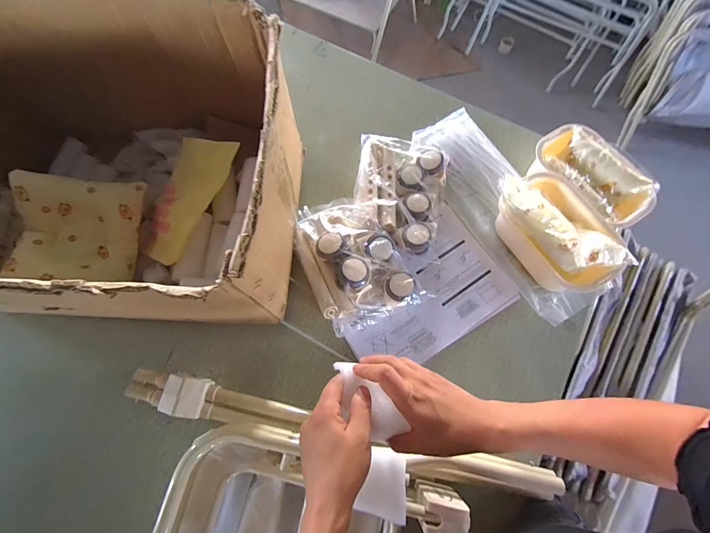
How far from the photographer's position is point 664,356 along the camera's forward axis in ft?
3.11

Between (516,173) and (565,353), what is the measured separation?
1.141 ft

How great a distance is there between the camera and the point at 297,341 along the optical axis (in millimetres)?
553

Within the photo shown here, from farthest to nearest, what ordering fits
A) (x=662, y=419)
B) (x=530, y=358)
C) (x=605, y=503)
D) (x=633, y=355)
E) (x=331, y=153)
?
(x=633, y=355) > (x=605, y=503) > (x=331, y=153) > (x=530, y=358) > (x=662, y=419)

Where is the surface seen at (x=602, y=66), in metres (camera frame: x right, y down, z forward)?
(1.249, -1.011, 1.704)

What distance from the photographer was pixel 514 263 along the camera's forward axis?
1.972ft

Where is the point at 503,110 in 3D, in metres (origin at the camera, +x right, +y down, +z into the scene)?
(0.813, -0.855, 1.845)

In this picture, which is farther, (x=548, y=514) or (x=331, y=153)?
(x=331, y=153)

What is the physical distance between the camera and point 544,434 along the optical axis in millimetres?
313

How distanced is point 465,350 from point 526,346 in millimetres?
107

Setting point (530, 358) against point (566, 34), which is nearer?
point (530, 358)

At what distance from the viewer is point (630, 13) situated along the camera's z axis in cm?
166.3

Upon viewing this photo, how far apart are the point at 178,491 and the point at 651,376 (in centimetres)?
113.2

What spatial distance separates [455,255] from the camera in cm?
61.3

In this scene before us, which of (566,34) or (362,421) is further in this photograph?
(566,34)

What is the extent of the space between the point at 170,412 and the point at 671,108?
2103mm

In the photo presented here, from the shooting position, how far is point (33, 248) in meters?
0.47

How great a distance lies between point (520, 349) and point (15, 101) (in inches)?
37.06

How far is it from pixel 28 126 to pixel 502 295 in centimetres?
88.1

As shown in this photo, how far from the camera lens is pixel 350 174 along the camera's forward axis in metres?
0.70

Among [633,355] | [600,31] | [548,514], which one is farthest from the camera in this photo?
[600,31]

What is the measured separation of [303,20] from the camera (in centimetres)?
197.8

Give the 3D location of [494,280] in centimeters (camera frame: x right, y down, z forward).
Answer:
(24.6, 2.6, 59.4)
